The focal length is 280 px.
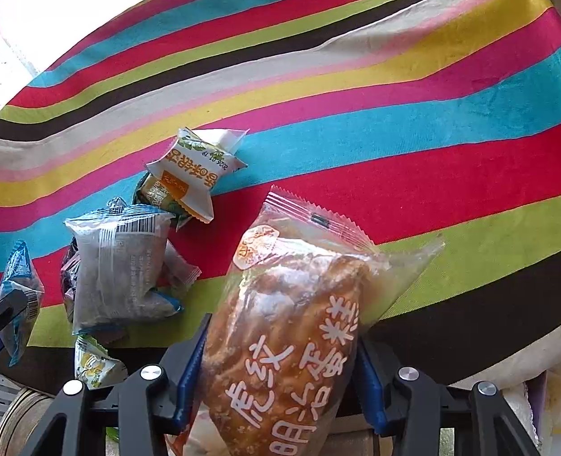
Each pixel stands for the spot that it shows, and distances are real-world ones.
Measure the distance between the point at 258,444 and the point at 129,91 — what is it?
0.464 m

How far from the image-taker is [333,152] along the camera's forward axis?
206mm

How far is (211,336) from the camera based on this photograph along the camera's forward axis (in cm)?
8.9

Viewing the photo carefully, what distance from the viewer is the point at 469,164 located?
0.172 m

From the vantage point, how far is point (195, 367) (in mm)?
81

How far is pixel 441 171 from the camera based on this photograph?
174 millimetres

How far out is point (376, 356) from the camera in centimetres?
8.4

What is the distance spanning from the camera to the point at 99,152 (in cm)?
30.8

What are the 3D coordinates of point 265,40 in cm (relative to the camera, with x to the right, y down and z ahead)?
(-2.2, -28.5, 34.9)

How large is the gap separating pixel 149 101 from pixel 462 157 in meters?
0.382

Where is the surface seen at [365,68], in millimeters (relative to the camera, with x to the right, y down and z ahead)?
(96, -185, 271)

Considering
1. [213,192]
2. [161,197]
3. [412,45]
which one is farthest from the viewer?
[412,45]

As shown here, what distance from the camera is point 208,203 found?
0.175 metres

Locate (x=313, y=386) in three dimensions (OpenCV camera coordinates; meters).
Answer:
(0.010, 0.046, 0.072)

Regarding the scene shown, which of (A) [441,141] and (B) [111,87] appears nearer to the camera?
(A) [441,141]

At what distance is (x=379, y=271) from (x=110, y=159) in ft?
1.104

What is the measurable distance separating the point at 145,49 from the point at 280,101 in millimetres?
331

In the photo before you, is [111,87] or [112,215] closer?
[112,215]

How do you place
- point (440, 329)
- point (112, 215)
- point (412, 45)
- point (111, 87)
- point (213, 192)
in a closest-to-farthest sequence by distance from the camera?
point (440, 329)
point (112, 215)
point (213, 192)
point (412, 45)
point (111, 87)

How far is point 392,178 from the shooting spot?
0.592 ft

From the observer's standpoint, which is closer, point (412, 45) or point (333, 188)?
point (333, 188)

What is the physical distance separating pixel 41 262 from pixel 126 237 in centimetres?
22.5

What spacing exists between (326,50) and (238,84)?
12.7 centimetres
